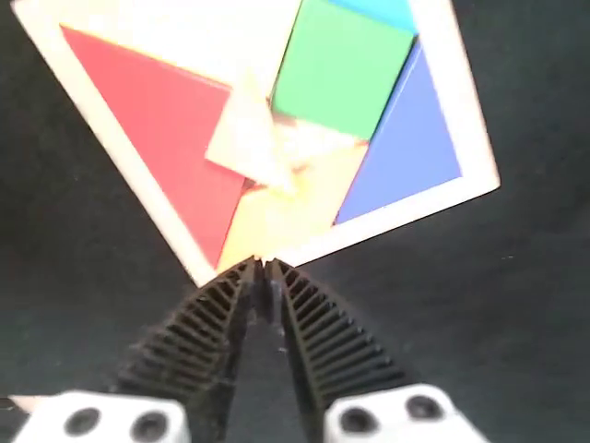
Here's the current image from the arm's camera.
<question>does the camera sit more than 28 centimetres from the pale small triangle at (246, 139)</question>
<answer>nope</answer>
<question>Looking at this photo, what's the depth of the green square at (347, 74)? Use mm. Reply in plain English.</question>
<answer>From the viewpoint of this photo, the green square at (347, 74) is 133 millimetres away.</answer>
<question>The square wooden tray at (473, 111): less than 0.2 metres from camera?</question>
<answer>yep</answer>
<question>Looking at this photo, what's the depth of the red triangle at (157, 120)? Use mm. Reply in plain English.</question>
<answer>The estimated depth of the red triangle at (157, 120) from the camera is 143 millimetres.</answer>
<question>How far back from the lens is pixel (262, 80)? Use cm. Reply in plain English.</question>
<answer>From where the picture was taken, pixel (262, 80) is about 13.8 centimetres away.</answer>
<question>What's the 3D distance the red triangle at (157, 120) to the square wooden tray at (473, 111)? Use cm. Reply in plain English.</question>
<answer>The vector from the red triangle at (157, 120) to the square wooden tray at (473, 111) has a length of 10.6 centimetres.</answer>
